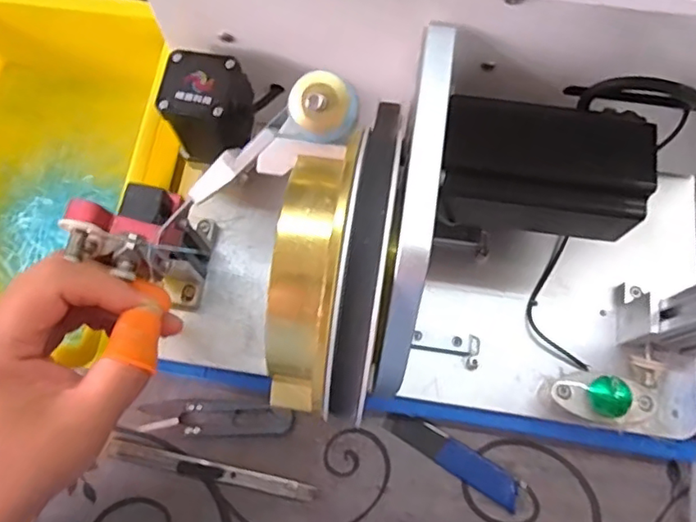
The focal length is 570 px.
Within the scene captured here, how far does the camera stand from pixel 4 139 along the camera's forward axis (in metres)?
0.437

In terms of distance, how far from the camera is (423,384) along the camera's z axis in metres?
0.356

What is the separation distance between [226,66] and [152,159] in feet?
0.248

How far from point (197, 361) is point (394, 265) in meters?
0.220

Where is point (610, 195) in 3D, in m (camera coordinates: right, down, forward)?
(0.133, -0.033, 0.293)

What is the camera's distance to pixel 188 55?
327 mm

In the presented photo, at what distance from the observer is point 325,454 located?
36.6cm

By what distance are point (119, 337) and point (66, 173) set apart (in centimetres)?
22.4

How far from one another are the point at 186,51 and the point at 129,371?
0.189m

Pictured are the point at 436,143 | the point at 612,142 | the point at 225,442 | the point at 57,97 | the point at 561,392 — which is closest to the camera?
the point at 436,143

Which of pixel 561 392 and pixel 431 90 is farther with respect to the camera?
pixel 561 392

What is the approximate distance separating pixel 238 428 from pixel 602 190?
0.258 m

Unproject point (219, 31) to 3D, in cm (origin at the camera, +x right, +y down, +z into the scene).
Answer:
(-7.4, -13.2, 32.6)

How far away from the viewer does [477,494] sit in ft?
1.178

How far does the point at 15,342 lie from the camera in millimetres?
232

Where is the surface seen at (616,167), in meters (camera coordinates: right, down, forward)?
(0.135, -0.047, 0.291)

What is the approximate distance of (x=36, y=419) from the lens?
0.238 m

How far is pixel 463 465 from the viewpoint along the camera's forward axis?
0.362 meters

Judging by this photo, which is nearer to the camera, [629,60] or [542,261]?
[629,60]

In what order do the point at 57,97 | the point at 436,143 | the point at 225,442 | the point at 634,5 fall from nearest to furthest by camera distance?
the point at 436,143, the point at 634,5, the point at 225,442, the point at 57,97

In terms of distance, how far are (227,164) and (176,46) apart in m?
0.142

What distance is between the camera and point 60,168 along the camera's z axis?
419mm

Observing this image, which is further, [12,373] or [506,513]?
[506,513]
